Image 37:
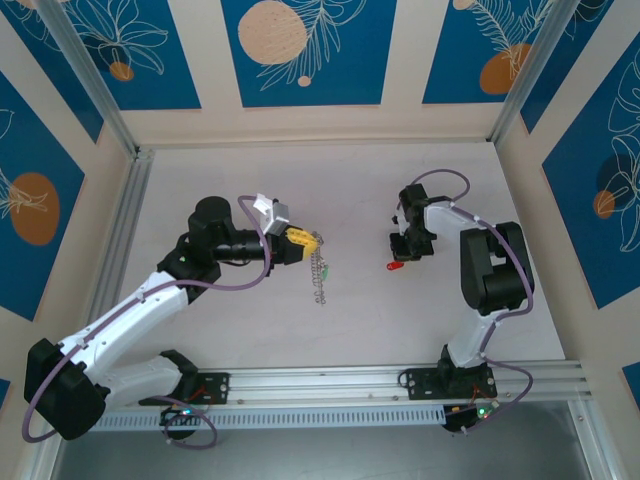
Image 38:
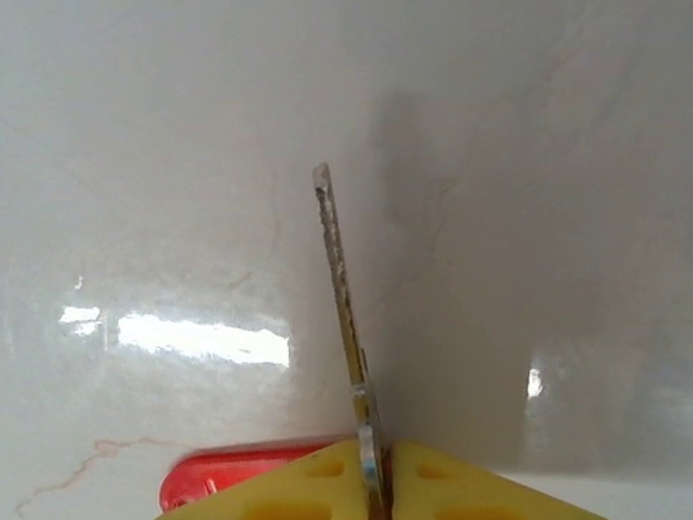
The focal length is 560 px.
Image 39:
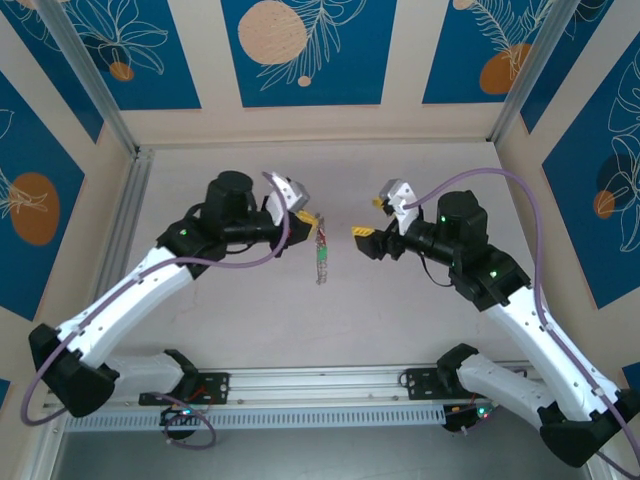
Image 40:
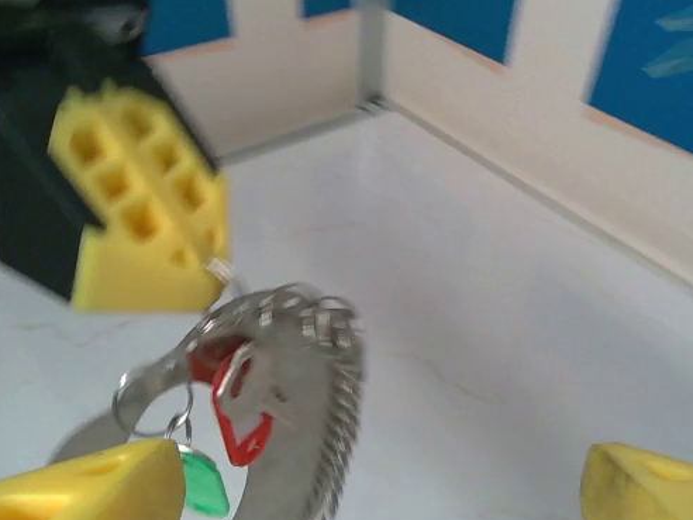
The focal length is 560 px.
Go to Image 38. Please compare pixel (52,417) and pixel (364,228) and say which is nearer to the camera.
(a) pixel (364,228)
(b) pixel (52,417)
(a)
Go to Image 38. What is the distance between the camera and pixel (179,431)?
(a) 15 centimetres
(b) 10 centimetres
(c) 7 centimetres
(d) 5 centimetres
(b)
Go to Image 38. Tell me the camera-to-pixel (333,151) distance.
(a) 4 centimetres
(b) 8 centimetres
(b)
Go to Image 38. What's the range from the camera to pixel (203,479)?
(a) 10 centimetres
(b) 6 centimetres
(a)
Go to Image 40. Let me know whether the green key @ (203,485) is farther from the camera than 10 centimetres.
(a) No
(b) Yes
(b)
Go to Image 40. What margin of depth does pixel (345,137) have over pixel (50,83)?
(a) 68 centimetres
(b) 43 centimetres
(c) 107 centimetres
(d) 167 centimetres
(a)
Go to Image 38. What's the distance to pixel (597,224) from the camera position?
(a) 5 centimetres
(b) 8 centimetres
(b)
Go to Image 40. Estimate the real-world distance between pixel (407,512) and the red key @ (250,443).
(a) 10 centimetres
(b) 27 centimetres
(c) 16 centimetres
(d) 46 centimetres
(b)
